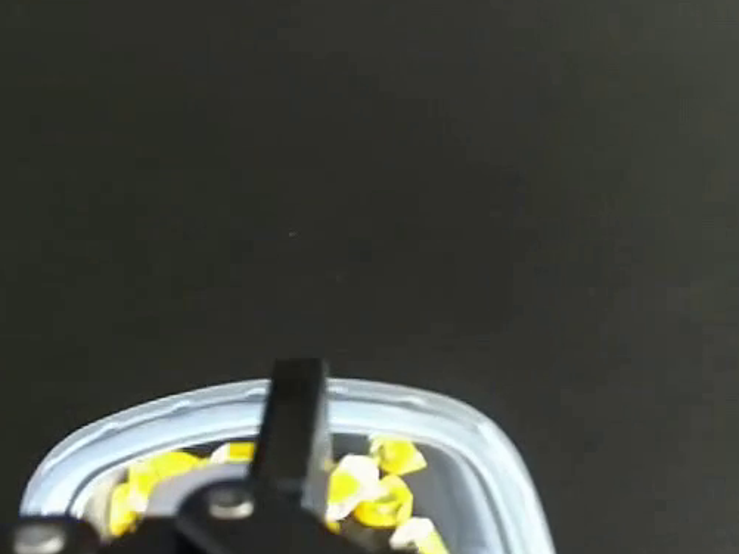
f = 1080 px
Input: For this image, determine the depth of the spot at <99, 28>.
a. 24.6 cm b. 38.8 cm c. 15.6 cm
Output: b
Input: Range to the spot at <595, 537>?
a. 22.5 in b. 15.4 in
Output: b
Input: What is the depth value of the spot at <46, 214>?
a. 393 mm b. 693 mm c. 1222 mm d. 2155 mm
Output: a
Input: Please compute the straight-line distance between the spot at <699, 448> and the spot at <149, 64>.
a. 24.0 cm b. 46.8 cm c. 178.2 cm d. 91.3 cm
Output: a
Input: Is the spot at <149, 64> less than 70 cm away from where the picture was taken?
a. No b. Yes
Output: b
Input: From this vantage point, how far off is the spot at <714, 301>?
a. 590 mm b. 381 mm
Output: b
